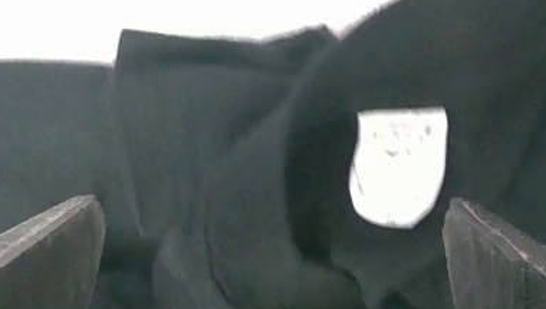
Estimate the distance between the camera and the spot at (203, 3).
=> It's 21.3 cm away.
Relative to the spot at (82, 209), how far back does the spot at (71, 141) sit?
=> Depth difference is 9.3 cm.
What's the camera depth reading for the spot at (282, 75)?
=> 20.1 cm from the camera.
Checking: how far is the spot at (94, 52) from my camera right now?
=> Approximately 22.9 cm.
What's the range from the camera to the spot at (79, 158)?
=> 23.2 cm from the camera.
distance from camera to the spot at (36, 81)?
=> 23.6 cm, roughly.
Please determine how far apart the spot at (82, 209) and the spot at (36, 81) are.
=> Roughly 11.4 cm in a straight line.
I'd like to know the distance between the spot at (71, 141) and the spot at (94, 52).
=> They're about 3.5 cm apart.
